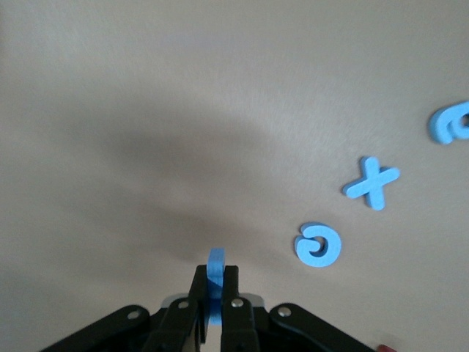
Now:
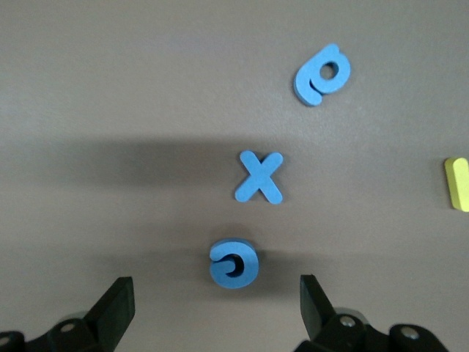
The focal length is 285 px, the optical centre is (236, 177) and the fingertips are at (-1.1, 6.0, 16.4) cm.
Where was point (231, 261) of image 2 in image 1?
[317, 242]
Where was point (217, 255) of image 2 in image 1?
[309, 233]
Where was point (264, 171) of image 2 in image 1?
[379, 180]
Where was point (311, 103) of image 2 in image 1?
[443, 140]
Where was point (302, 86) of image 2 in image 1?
[441, 124]
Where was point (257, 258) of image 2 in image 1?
[340, 248]
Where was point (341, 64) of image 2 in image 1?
out of view
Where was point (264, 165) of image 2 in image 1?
[381, 175]
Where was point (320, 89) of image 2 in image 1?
[456, 132]
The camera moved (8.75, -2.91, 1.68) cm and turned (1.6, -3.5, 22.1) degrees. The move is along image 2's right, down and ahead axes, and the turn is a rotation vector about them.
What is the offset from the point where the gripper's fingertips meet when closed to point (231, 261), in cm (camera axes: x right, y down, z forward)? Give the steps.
In image 1: (317, 242)
Lens distortion: small
With the camera's turn undone = (317, 242) rotated by (-1.6, 3.5, -22.1) degrees = (357, 212)
Shift in x = 357 - 231 = 126 px
Pixels from centre = 357 - 236 = 121 px
Depth = (focal length × move right - pixels from centre × move ahead) / shift = (285 × 8.75 - 121 × 1.68) / 126 = (2493.75 - 203.28) / 126 = 2290.47 / 126 = 18.2 cm
Right of the camera = (x - centre x) × depth / focal length = (231 - 236) × 18.2 / 285 = -0.3 cm
Down from the camera = (y - centre y) × depth / focal length = (261 - 177) × 18.2 / 285 = 5.4 cm
From the fingertips = (right, down, depth) - fingertips = (-0.3, 5.4, 18.2) - (-1.1, 6.0, 16.4) = (0.8, -0.6, 1.8) cm
Is that point where the fingertips would close? no
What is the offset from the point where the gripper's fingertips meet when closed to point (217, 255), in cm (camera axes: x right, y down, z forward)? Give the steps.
In image 1: (309, 233)
Lens distortion: small
With the camera's turn undone = (309, 233) rotated by (-1.6, 3.5, -22.1) degrees = (346, 207)
Shift in x = 346 - 217 = 129 px
Pixels from centre = 346 - 236 = 110 px
Depth = (focal length × move right - pixels from centre × move ahead) / shift = (285 × 8.75 - 110 × 1.68) / 129 = (2493.75 - 184.8) / 129 = 2308.95 / 129 = 17.9 cm
Right of the camera = (x - centre x) × depth / focal length = (217 - 236) × 17.9 / 285 = -1.2 cm
Down from the camera = (y - centre y) × depth / focal length = (255 - 177) × 17.9 / 285 = 4.9 cm
From the fingertips = (right, down, depth) - fingertips = (-1.2, 4.9, 17.9) - (-1.1, 6.0, 16.4) = (-0.1, -1.1, 1.5) cm
Is that point where the fingertips would close? no
